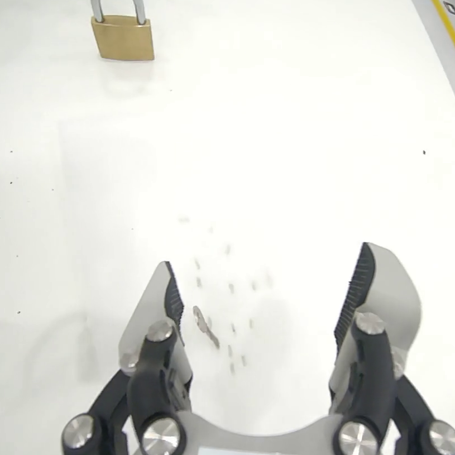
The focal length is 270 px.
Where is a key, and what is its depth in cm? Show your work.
Pixel: (206, 326)
Endpoints: (192, 307), (217, 348)
Size in pixels = √((217 - 192)² + (348 - 307)²) = 48 px
True size ≈ 3.5 cm
Depth = focal length × true size / size in pixels = 270 × 3.5 / 48 = 19.7 cm
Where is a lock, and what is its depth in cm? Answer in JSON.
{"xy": [123, 34], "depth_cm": 20.5}
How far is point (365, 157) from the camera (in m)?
0.267
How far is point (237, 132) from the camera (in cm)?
23.7
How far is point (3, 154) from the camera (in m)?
0.187
